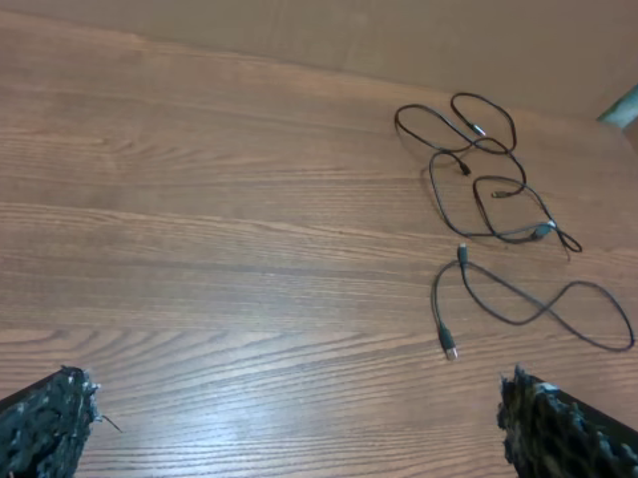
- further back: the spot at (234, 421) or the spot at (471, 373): spot at (471, 373)
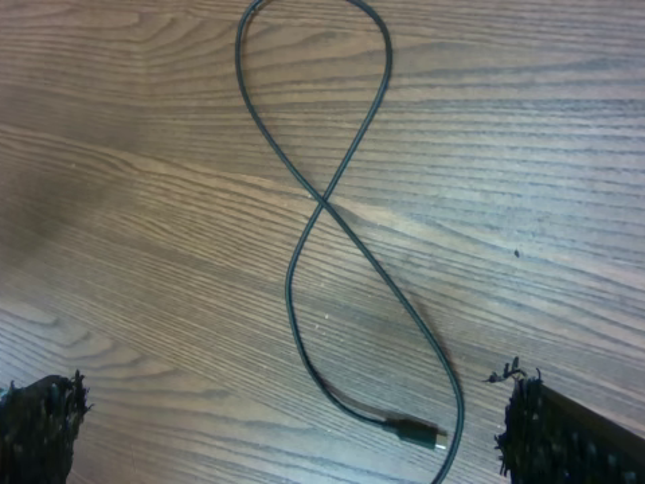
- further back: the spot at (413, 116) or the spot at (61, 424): spot at (413, 116)
